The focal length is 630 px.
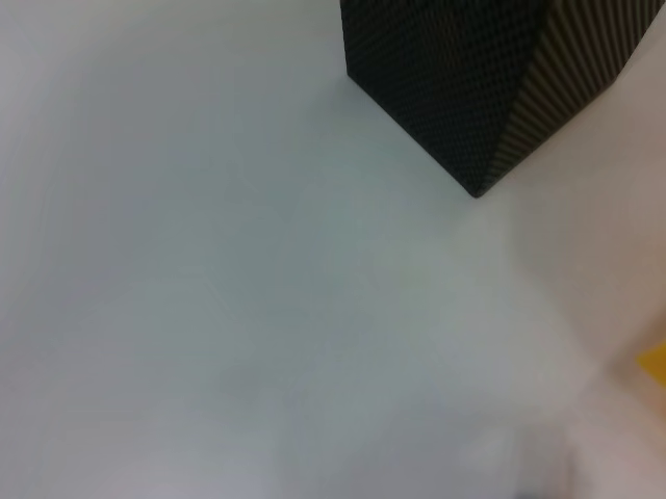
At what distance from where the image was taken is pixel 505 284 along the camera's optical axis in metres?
0.211

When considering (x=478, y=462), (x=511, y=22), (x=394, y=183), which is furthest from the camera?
(x=394, y=183)

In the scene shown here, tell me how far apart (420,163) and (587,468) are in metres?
0.113

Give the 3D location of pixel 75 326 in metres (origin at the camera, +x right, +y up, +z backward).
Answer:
(-0.090, -0.026, -0.215)

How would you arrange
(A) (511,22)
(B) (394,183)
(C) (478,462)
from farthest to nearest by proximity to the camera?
(B) (394,183), (C) (478,462), (A) (511,22)

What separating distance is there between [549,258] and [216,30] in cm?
15.3

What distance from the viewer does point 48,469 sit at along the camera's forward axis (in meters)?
0.202

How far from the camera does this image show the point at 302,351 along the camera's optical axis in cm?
20.8

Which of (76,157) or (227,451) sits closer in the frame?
(227,451)

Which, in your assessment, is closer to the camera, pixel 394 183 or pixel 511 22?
pixel 511 22

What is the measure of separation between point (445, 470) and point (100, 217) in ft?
0.479

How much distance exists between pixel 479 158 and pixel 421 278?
4.4cm

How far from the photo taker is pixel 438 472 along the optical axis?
0.638 ft

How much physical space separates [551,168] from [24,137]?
19.4 cm

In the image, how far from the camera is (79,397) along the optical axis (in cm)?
20.8

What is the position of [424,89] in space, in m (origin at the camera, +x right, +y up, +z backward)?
(0.026, 0.050, -0.195)

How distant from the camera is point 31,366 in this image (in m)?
0.212

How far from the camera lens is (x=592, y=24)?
0.522 feet

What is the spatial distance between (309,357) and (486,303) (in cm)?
6.1

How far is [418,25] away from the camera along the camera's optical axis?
17.3 centimetres

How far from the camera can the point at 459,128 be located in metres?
0.192

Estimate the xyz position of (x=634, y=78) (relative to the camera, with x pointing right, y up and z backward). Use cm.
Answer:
(10.7, 6.3, -23.2)

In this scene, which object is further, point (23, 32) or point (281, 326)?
point (23, 32)
